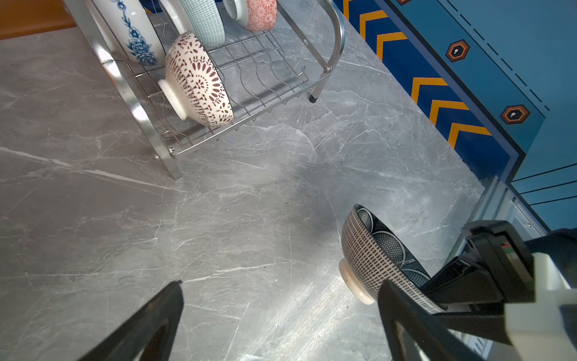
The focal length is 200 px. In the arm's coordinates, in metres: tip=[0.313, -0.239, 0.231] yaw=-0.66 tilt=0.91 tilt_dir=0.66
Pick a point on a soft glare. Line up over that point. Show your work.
Soft glare: pixel (312, 313)
Going straight down, the gripper lands at: (235, 277)
Offset right in the picture ≈ 0.117 m
Offset up in the picture ≈ -0.047 m
Picture right, in the arm's axes = (cos(yaw), sin(yaw)) = (cos(-0.66), sin(-0.66)) = (0.790, -0.613)
Picture up, in the arm's axes = (-sin(yaw), cos(yaw)) = (0.613, 0.790)
Move = offset right × picture right + offset up × picture up = 0.117 × (0.790, -0.613) + (-0.047) × (0.613, 0.790) = (0.064, -0.109) m
New position = tip + move = (0.313, -0.239) + (0.064, -0.109) = (0.377, -0.348) m
Distance to move = √(0.064² + (-0.109)²) = 0.126 m
Lined up to begin with (within 0.02 m)? 0.126 ≥ 0.02, so no
